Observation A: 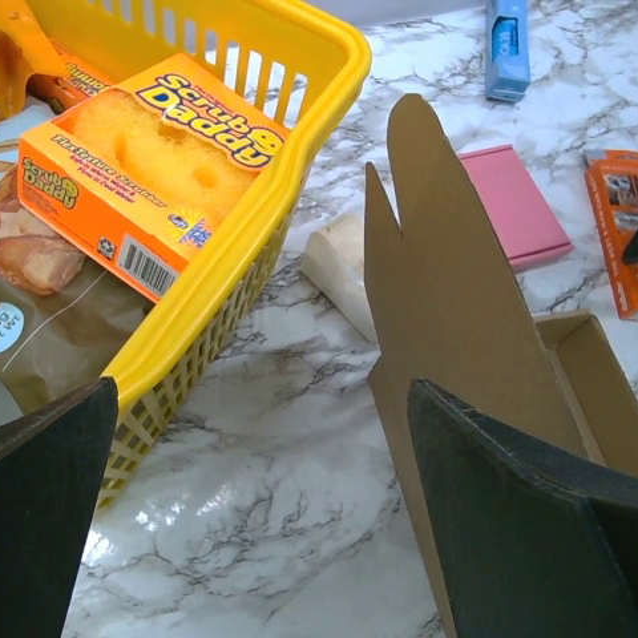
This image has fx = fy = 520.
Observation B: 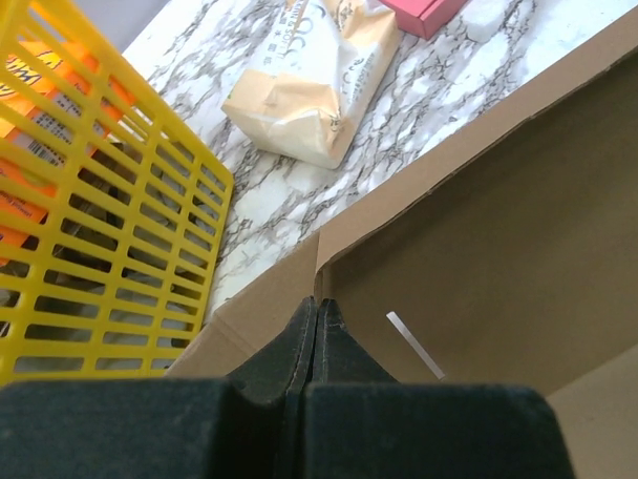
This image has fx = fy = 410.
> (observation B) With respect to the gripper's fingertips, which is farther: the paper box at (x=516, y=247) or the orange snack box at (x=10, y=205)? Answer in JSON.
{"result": "orange snack box"}
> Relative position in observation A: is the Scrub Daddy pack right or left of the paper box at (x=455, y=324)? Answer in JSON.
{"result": "left"}
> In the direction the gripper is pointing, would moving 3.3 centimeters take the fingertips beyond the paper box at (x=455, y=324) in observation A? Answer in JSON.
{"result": false}
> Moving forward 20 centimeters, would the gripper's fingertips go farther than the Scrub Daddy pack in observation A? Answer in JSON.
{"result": true}
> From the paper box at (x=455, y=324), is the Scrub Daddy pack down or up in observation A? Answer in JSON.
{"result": "up"}
